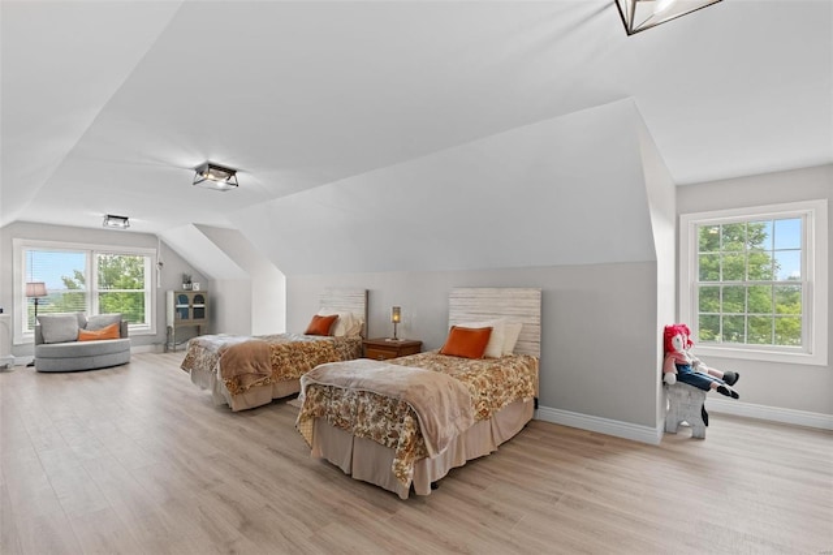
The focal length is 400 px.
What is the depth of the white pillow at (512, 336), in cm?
402.3
